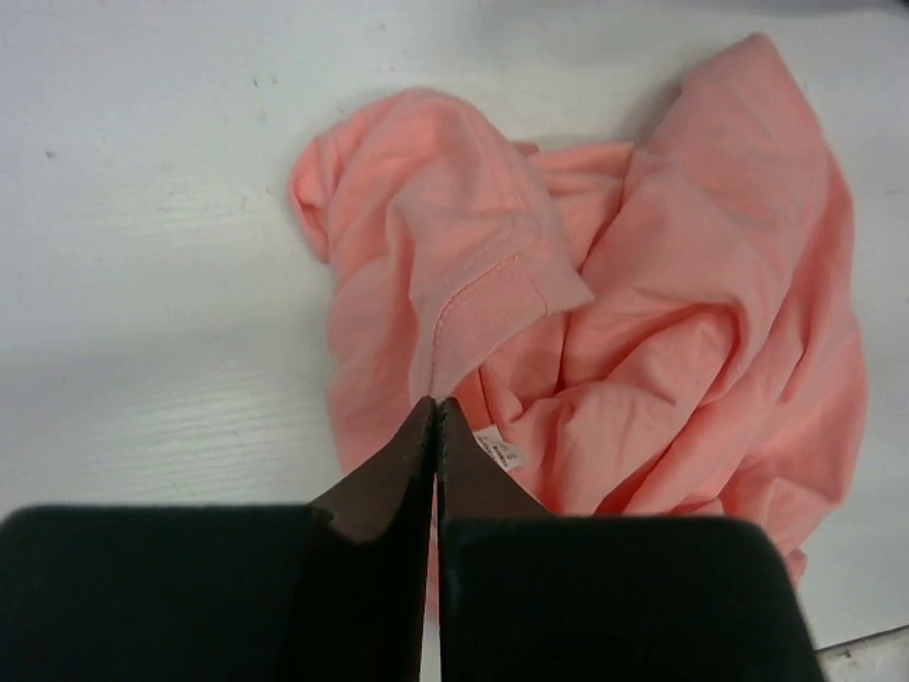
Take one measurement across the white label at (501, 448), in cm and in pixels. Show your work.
True size ≈ 1.8 cm
Edge pixels: (482, 429), (518, 465)
Apparent size = sqrt((518 - 482)^2 + (465 - 429)^2) = 51 px
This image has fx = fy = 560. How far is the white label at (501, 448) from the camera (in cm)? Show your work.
Distance from the camera = focal length * true size / apparent size = 560 * 1.8 / 51 = 19.8 cm
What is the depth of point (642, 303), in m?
0.21
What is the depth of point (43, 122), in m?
0.22
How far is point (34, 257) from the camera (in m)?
0.23
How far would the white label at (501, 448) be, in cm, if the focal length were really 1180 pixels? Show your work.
Distance from the camera = focal length * true size / apparent size = 1180 * 1.8 / 51 = 41.6 cm
